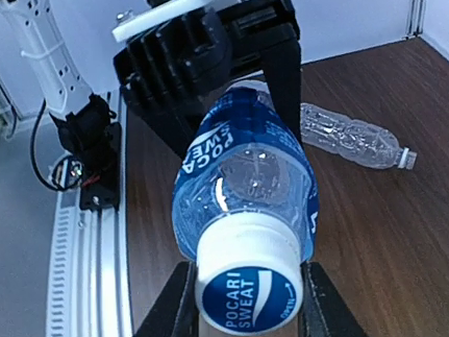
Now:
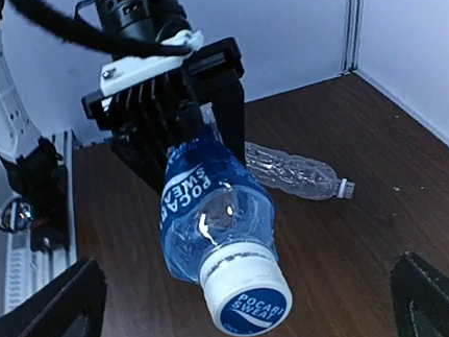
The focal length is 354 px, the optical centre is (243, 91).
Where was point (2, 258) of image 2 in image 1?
[51, 216]
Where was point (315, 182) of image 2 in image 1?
[376, 149]
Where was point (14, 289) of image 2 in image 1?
[60, 247]
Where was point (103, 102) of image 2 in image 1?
moved
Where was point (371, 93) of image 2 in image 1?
[436, 59]
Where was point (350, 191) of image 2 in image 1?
[411, 161]
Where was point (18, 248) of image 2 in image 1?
[67, 207]
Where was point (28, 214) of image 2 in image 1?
[79, 172]
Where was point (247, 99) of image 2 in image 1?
[306, 59]
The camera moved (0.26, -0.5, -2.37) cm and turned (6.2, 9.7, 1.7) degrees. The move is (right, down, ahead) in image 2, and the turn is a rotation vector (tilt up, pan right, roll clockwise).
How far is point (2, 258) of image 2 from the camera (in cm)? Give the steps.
Match in image 1: (51, 216)
Lens distortion: too large to triangulate
Depth by eye ≈ 44.2 cm
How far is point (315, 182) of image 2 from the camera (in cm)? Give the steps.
Match in image 1: (376, 149)
Lens distortion: too large to triangulate
Depth by eye ≈ 52.1 cm
